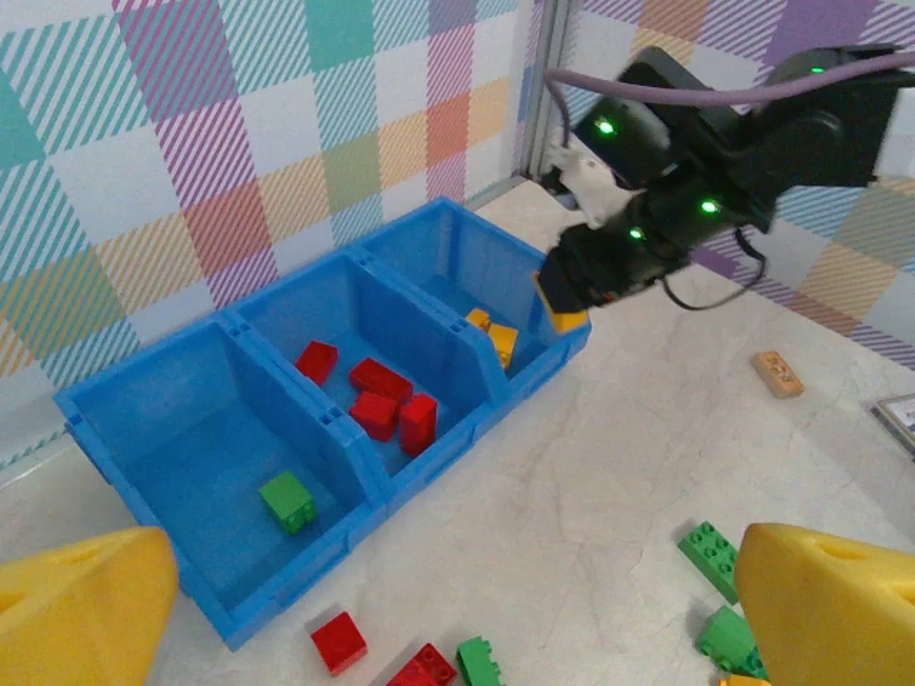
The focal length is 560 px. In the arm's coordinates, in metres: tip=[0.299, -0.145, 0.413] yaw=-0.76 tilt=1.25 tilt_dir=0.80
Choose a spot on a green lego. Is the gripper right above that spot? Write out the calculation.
Green lego: at (283, 493)
Where the gripper would land: below the image
Error right in the image ≈ -0.132 m
Error up in the image ≈ 0.221 m
Image right, in the arm's axes = (cos(yaw), sin(yaw)) = (cos(-0.76), sin(-0.76)) = (0.725, -0.689)
Image up, in the arm's axes = (-sin(yaw), cos(yaw)) = (0.689, 0.725)
Move = error right × image right + error up × image up = -0.132 × (0.725, -0.689) + 0.221 × (0.689, 0.725) = (0.057, 0.251) m
Target = tip + move = (0.299, -0.145) + (0.057, 0.251) = (0.356, 0.106) m
Length of the move = √(0.057² + 0.251²) = 0.257 m
Lined up (within 0.02 m)? 0.257 ≥ 0.02, so no
